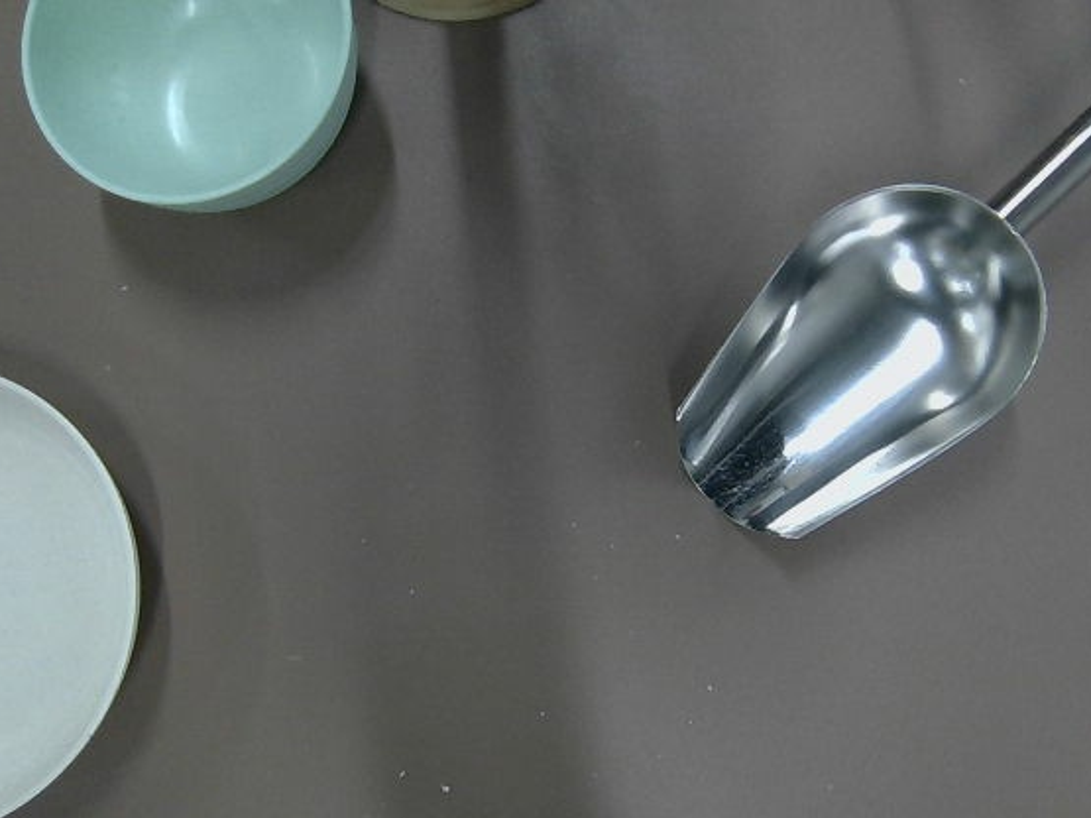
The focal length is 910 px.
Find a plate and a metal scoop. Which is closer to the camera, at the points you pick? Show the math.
Plate: at (36, 539), depth ≈ 40.0 cm
Metal scoop: at (891, 335), depth ≈ 35.4 cm
Comparison: 35.4 < 40.0
Closer to the camera: metal scoop
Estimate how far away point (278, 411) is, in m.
0.398
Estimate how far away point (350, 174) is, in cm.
40.2
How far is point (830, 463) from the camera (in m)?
0.357
